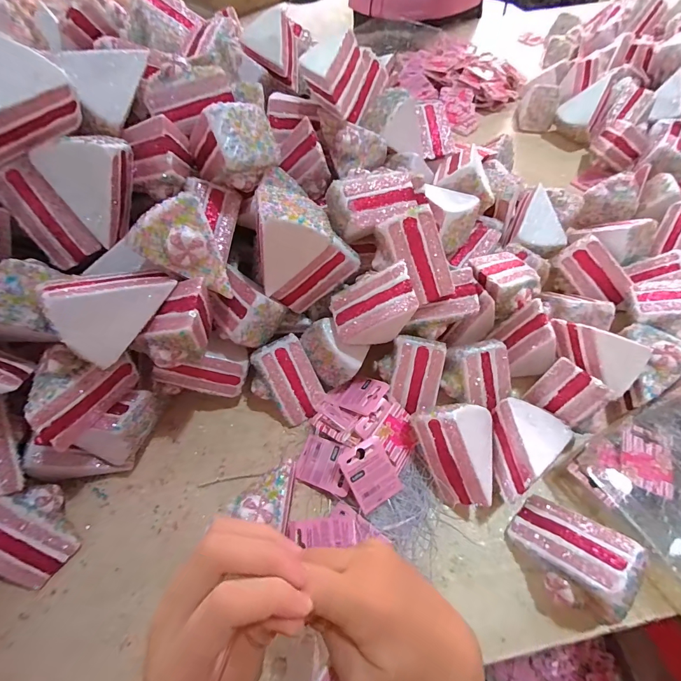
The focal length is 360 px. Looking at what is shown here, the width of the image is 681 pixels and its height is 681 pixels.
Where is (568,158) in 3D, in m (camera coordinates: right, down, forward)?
(0.381, -0.303, 0.600)

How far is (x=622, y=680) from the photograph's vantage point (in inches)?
29.71

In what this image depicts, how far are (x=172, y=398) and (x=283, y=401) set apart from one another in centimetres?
13.1

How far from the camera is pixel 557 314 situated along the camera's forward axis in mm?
394

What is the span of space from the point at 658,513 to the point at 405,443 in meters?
0.227

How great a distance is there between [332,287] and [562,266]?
282 millimetres

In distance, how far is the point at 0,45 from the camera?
25.4cm

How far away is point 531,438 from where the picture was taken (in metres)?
0.302

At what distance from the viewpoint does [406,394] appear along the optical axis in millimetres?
369

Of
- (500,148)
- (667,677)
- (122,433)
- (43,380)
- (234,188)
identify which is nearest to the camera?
(43,380)

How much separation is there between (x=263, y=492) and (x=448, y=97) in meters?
0.748

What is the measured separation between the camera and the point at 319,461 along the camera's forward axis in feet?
1.161

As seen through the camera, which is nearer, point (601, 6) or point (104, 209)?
point (104, 209)

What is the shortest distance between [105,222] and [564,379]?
0.425 metres

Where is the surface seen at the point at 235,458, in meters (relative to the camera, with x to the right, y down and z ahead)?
(-0.109, 0.122, 0.371)

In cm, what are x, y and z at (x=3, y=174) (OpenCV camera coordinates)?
(-27.7, -13.6, 29.5)

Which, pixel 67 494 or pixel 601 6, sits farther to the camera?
pixel 601 6

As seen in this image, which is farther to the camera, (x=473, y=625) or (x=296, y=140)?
(x=296, y=140)

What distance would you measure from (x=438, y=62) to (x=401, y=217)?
590mm

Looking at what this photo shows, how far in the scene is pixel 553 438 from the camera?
1.006 ft

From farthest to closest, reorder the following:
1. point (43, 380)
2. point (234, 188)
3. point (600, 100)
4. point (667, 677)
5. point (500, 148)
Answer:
1. point (667, 677)
2. point (600, 100)
3. point (500, 148)
4. point (234, 188)
5. point (43, 380)

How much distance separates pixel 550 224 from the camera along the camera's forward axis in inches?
17.35

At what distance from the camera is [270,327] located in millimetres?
361
